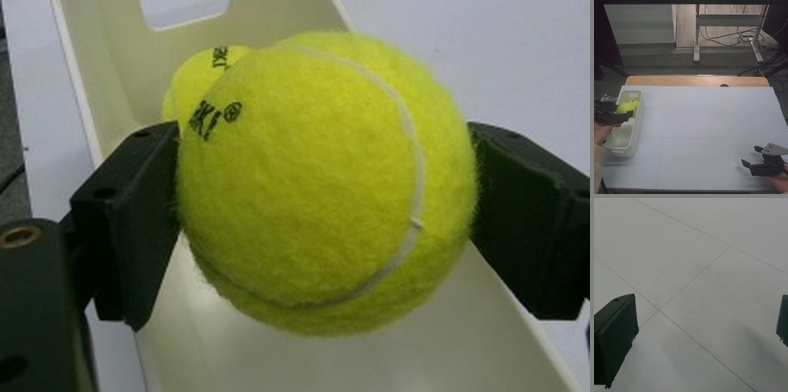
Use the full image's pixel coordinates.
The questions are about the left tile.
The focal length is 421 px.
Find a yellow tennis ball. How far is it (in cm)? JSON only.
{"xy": [324, 182], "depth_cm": 6.2}
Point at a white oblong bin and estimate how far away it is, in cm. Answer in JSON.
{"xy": [107, 51], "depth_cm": 19.0}
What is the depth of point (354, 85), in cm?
6.5
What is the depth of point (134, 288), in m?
0.077
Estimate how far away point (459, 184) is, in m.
0.071
